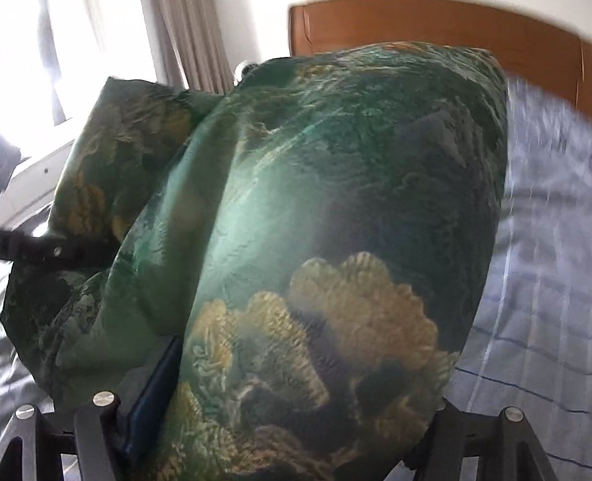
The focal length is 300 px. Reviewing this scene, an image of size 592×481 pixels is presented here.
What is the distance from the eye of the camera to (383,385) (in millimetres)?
61

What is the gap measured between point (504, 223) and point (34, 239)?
0.584 m

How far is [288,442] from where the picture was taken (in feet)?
0.196

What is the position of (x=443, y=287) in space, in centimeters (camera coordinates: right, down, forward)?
(3.7, 1.1, 6.7)

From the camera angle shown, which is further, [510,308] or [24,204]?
[24,204]

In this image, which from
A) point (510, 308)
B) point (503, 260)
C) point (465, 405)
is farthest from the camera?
point (503, 260)

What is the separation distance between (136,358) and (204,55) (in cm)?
231.1

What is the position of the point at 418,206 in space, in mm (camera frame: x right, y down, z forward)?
(31, -9, 71)

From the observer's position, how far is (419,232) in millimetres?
69

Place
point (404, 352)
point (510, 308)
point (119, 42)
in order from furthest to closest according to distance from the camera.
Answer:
1. point (119, 42)
2. point (510, 308)
3. point (404, 352)

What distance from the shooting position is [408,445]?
2.36 inches

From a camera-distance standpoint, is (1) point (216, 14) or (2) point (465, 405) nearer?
(2) point (465, 405)

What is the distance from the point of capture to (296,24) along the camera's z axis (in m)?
1.474

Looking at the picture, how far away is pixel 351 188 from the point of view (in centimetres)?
7.4

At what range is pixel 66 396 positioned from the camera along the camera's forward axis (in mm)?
97

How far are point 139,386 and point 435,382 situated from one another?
0.086 meters

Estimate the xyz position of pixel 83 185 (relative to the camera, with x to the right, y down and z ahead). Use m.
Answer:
(-0.120, -0.034, 0.135)

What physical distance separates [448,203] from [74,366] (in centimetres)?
16.5

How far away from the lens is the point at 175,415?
0.243 feet

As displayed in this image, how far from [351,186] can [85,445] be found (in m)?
0.098

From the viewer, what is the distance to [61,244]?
0.122m

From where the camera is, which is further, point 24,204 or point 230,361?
point 24,204
